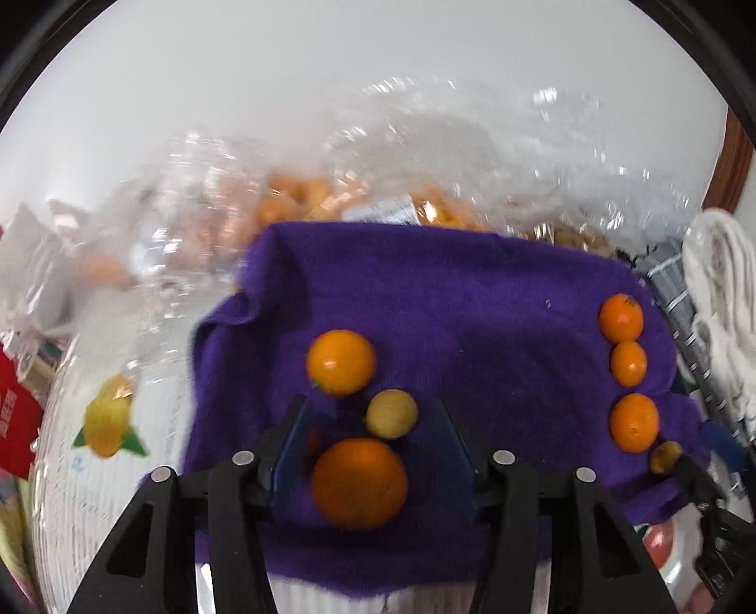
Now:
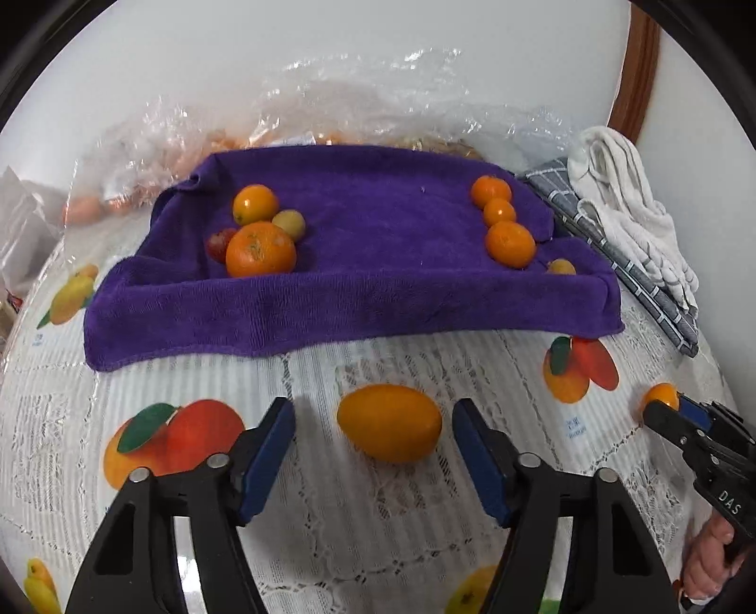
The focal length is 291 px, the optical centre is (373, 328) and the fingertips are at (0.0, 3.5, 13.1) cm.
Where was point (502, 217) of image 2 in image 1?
[632, 377]
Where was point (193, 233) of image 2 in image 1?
[252, 395]
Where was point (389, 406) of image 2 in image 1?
out of view
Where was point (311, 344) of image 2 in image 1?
[414, 586]
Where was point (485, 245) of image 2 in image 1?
[610, 425]
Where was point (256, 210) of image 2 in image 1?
[345, 379]
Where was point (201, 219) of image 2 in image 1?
[262, 363]
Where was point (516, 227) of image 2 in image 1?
[646, 408]
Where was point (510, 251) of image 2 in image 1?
[635, 443]
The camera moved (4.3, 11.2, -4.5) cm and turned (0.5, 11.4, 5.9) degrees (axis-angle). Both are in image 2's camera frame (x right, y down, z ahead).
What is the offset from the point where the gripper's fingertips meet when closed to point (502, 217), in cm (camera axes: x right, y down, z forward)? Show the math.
Same point in image 1: (632, 377)
Lens distortion: too large to triangulate
Estimated depth ≈ 22.1 cm
Right of the camera ≈ 11.1 cm
Down from the camera ≈ -9.5 cm
Offset = (right, down, depth) - fingertips = (11.1, -9.5, 22.1) - (0.0, 3.5, 13.1) = (11.1, -13.0, 9.0) cm
If I closed now, would that point be between the fingertips? no
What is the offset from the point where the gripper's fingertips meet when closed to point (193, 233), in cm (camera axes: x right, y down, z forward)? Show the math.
Same point in image 1: (252, 395)
Lens distortion: too large to triangulate
Estimated depth ≈ 17.1 cm
Right of the camera ≈ -12.9 cm
Down from the camera ≈ -6.8 cm
Offset = (right, down, depth) - fingertips = (-12.9, -6.8, 17.1) - (0.0, 3.5, 13.1) = (-12.9, -10.3, 4.0) cm
If I closed now, would that point be between the fingertips? no
